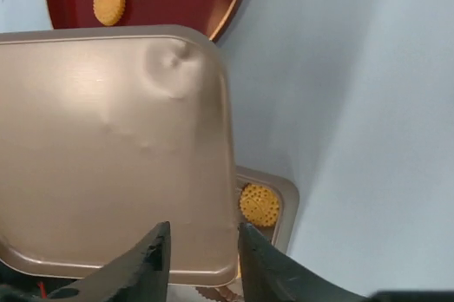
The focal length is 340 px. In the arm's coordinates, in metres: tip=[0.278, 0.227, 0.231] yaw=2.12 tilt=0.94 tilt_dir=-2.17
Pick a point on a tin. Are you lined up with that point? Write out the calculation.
Tin: at (282, 200)
Spot straight below the gripper: (312, 194)
Error right in the image: about -0.013 m
Error up in the image: about -0.002 m
Image right, in the arm's axes = (cos(yaw), sin(yaw)) = (cos(2.12), sin(2.12)) = (-0.522, 0.853)
Image up, in the arm's axes = (-sin(yaw), cos(yaw)) = (-0.853, -0.522)
Move = error right * image right + error up * image up = -0.013 * (-0.522, 0.853) + (-0.002) * (-0.853, -0.522) = (0.008, -0.010) m
Goal = tip + move = (0.278, 0.227) + (0.008, -0.010) = (0.286, 0.217) m
Distance to move = sqrt(0.008^2 + (-0.010)^2) = 0.013 m
Lined up (within 0.02 m)? 0.013 < 0.02, so yes
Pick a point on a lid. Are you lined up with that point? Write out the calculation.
Lid: at (90, 135)
Spot straight below the gripper: (312, 194)
Error right in the image: about -0.067 m
Error up in the image: about 0.043 m
Image right, in the arm's axes = (cos(yaw), sin(yaw)) = (cos(2.12), sin(2.12)) = (-0.522, 0.853)
Image up, in the arm's axes = (-sin(yaw), cos(yaw)) = (-0.853, -0.522)
Move = error right * image right + error up * image up = -0.067 * (-0.522, 0.853) + 0.043 * (-0.853, -0.522) = (-0.002, -0.080) m
Goal = tip + move = (0.278, 0.227) + (-0.002, -0.080) = (0.276, 0.147) m
Distance to move = sqrt((-0.002)^2 + (-0.080)^2) = 0.080 m
Lined up (within 0.02 m)? 0.080 >= 0.02, so no
